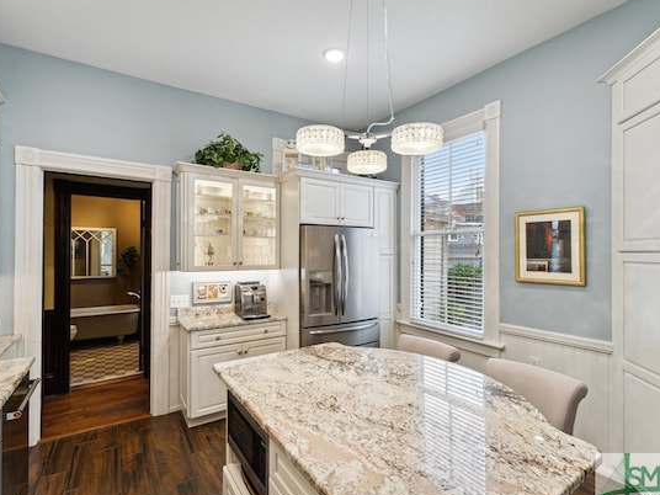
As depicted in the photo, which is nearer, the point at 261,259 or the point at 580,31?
the point at 580,31

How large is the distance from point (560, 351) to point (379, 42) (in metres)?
2.69

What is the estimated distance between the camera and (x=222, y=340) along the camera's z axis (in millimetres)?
3118

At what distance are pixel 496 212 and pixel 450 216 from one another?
526 millimetres

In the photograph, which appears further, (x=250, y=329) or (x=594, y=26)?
(x=250, y=329)

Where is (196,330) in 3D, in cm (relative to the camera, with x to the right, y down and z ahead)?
(-118, 73, 298)

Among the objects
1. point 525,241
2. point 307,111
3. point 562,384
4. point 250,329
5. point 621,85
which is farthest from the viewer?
point 307,111

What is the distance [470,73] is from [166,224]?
3.15 m

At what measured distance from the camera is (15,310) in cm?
265

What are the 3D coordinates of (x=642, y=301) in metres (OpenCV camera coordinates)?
(1.78, 0.30, 1.95)

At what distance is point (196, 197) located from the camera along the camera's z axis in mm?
3223

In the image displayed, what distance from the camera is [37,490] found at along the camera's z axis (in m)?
2.20

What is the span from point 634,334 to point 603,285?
1.27 feet

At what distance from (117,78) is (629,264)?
4.19 meters

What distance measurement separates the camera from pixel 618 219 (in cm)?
211

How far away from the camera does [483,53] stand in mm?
2758

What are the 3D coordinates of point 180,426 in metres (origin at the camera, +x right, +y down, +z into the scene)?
(-1.33, 1.60, 3.03)

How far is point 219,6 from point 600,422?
3.79m

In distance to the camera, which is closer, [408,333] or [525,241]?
[525,241]

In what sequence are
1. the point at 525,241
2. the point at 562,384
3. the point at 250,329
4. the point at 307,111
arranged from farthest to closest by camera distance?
1. the point at 307,111
2. the point at 250,329
3. the point at 525,241
4. the point at 562,384

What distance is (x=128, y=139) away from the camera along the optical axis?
3.08 m

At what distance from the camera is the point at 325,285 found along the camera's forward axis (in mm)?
3392

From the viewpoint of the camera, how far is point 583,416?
2.42m
